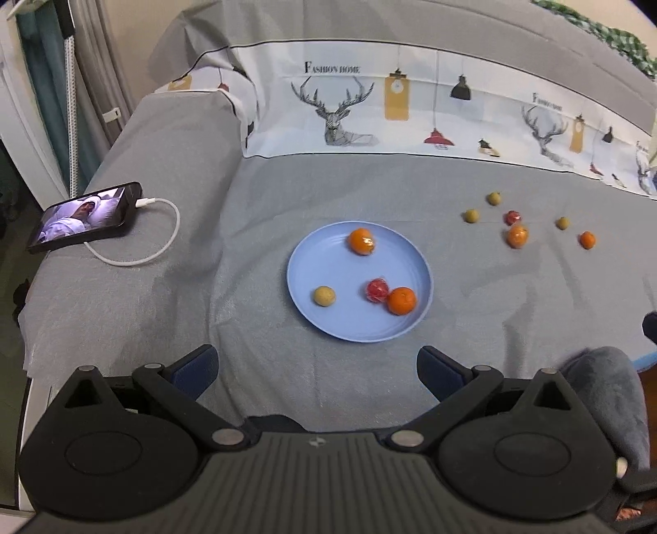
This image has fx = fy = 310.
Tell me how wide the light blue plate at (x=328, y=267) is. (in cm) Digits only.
20.3
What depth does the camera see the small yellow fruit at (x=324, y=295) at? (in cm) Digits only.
39.3
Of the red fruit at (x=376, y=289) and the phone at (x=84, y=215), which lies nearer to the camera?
phone
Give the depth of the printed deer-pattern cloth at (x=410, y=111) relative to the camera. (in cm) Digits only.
65.1
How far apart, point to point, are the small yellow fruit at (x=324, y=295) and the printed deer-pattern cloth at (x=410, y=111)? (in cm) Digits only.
54.6
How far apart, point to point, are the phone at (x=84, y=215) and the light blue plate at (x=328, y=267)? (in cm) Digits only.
33.5
